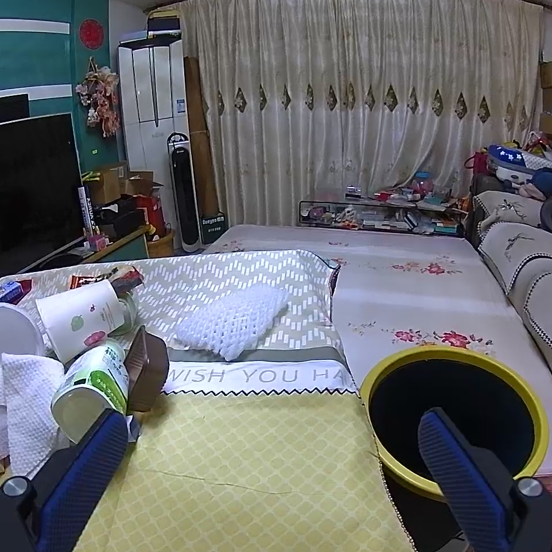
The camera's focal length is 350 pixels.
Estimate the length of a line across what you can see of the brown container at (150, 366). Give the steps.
Actual size ~ 7.3 cm
Opposite edges: (146, 331), (146, 412)
Apparent size = 412 - 331 = 81 px
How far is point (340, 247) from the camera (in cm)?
214.6
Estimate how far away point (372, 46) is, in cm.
206.1
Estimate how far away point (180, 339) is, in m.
0.396
